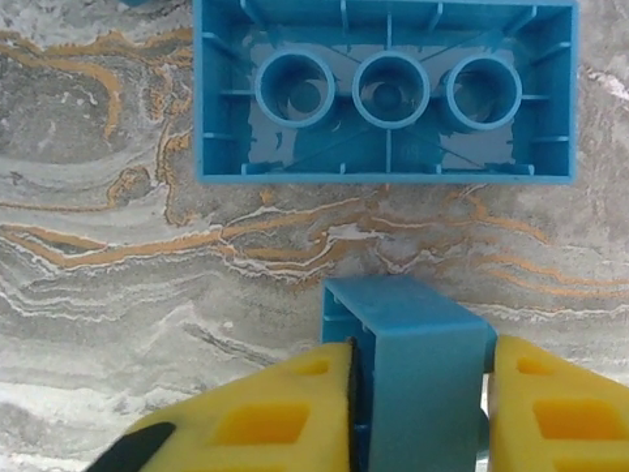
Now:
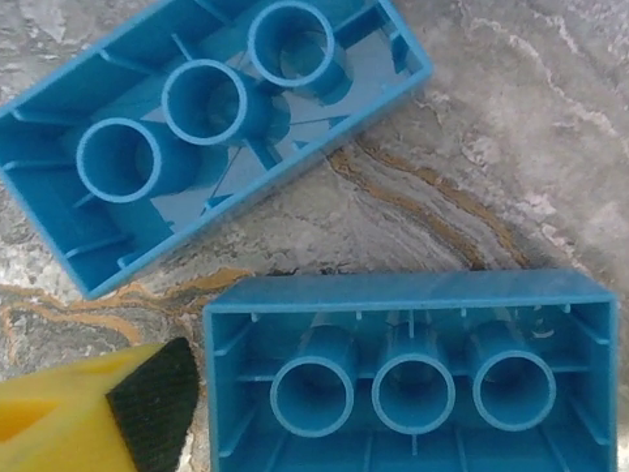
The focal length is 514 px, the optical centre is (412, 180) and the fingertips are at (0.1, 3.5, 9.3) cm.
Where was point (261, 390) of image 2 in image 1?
[241, 106]
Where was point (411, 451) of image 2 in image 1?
[385, 145]
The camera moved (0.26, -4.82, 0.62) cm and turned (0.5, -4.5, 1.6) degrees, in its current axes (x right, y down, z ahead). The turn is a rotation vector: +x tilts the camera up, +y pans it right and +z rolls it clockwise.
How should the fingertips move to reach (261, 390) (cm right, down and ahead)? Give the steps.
Match in image 1: (241, 106)
Lens distortion: small
With the camera's turn undone = (241, 106) rotated by (-0.5, 4.5, -1.6) degrees = (283, 116)
Parallax in y = 116 - 390 = -274 px
Pixels from centre = 116 - 180 = -64 px
Depth = (focal length * move down - pixels from centre * move ahead) / parallax = (514 * (-4.82) - (-64) * 0.62) / (-274) = (-2477.48 - (-39.68)) / (-274) = -2437.8 / (-274) = 8.9 cm
Right of the camera = (x - centre x) * depth / focal length = (261 - 412) * 8.9 / 514 = -2.6 cm
Down from the camera = (y - centre y) * depth / focal length = (390 - 180) * 8.9 / 514 = 3.6 cm
Offset = (right, down, depth) - fingertips = (-2.6, 3.6, 8.9) - (0.1, 3.5, 9.3) = (-2.7, 0.1, -0.4) cm
Would closing now pinch that exact spot? maybe
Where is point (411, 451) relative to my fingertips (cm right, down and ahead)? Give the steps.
Match in image 1: (385, 145)
Lens distortion: small
With the camera's turn undone = (385, 145) rotated by (-0.5, 4.5, -1.6) degrees = (424, 150)
Parallax in y = 150 - 451 = -301 px
Pixels from centre = 150 - 180 = -30 px
Depth = (focal length * move down - pixels from centre * move ahead) / parallax = (514 * (-4.82) - (-30) * 0.62) / (-301) = (-2477.48 - (-18.6)) / (-301) = -2458.88 / (-301) = 8.2 cm
Right of the camera = (x - centre x) * depth / focal length = (411 - 412) * 8.2 / 514 = 0.0 cm
Down from the camera = (y - centre y) * depth / focal length = (451 - 180) * 8.2 / 514 = 4.3 cm
Offset = (right, down, depth) - fingertips = (0.0, 4.3, 8.2) - (0.1, 3.5, 9.3) = (-0.1, 0.8, -1.1) cm
Would closing now pinch that exact spot? yes
